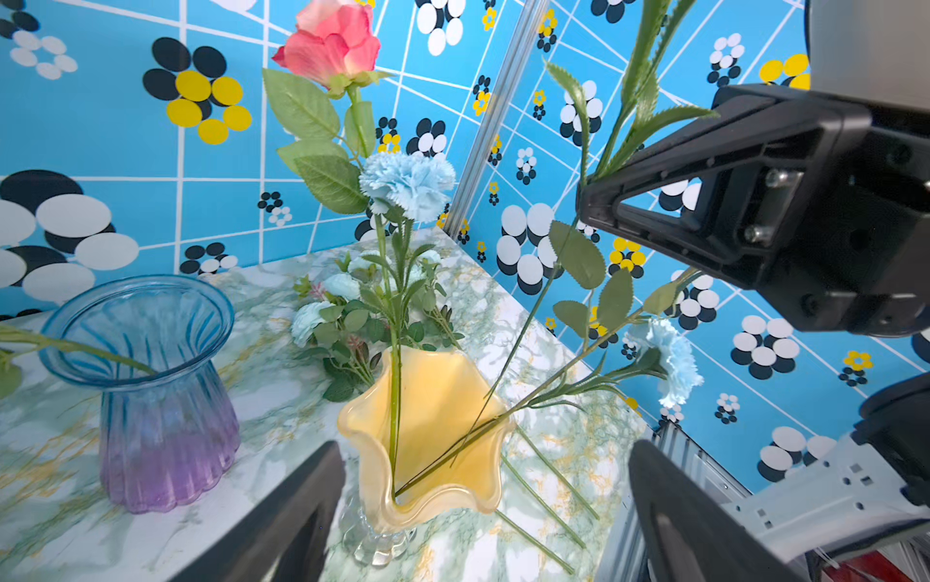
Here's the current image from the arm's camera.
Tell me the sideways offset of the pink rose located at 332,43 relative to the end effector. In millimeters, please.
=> From here, 116 mm to the left.
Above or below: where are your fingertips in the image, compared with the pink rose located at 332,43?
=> In the image, the fingertips are below the pink rose located at 332,43.
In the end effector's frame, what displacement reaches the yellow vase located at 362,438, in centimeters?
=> The gripper should go 9.1 cm to the left, 13.0 cm down and 10.6 cm forward.
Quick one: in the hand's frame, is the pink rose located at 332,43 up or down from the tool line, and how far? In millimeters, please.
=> For the arm to point straight at the pink rose located at 332,43, its up/down shift in the end effector's frame is 123 mm up.
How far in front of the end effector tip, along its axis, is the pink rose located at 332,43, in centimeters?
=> It's 23.9 cm.
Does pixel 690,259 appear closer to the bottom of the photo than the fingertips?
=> No.
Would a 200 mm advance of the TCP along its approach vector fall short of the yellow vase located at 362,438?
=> No.
